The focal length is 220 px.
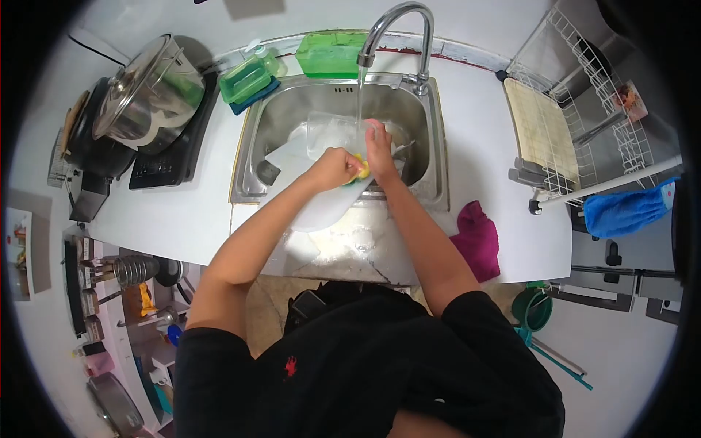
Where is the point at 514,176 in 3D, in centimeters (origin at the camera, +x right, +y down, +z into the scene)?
(35.4, -11.8, 36.9)

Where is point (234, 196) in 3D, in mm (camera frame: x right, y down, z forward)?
(-253, -79, 451)

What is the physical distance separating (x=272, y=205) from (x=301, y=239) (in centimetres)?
12.3

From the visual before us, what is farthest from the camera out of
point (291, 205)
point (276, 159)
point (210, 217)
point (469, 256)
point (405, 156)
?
point (405, 156)

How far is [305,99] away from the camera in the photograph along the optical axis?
1.744 ft

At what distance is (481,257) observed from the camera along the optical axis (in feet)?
1.252

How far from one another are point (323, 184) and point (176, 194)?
1.475ft

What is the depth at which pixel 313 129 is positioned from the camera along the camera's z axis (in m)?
0.521

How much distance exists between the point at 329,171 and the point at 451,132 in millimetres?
291

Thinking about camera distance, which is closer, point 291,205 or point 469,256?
point 291,205

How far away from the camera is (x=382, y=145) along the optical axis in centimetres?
40.0

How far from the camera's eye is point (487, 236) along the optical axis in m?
0.382

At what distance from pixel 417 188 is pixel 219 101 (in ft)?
1.905

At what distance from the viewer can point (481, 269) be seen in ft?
1.254

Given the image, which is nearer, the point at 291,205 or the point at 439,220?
the point at 291,205

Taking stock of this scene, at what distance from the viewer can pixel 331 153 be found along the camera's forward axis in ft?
1.259

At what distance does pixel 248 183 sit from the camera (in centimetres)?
46.3

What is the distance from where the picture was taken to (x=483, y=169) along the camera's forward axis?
0.403 metres

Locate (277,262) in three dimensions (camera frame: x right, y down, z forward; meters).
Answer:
(-0.139, 0.061, 0.428)

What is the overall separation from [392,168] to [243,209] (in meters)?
0.322

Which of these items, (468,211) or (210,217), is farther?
(210,217)

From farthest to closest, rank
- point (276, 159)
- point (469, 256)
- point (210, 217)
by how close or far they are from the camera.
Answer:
point (276, 159)
point (210, 217)
point (469, 256)

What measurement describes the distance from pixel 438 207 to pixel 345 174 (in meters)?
0.193
